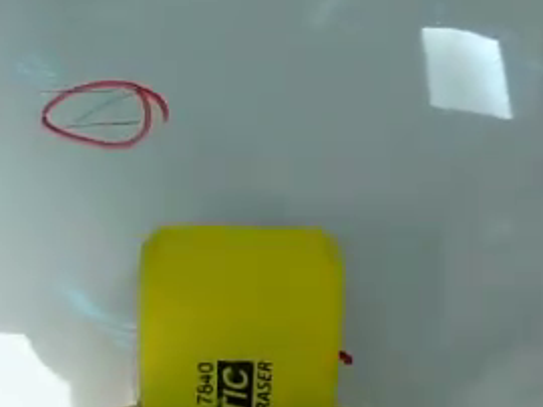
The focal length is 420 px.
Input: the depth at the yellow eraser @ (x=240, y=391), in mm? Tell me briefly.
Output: Roughly 87 millimetres.
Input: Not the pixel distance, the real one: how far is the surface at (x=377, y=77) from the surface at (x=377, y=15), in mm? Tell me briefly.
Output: Roughly 27 millimetres.
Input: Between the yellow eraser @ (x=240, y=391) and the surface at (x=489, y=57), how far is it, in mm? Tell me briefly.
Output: The distance is about 150 millimetres.
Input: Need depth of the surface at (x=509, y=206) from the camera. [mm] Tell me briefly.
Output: Maybe 136 millimetres.
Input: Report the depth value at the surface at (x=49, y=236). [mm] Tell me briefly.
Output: Roughly 120 millimetres from the viewpoint.
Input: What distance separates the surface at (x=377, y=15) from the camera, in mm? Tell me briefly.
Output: Its depth is about 144 millimetres.
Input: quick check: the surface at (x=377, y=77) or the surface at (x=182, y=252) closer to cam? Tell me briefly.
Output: That's the surface at (x=182, y=252).
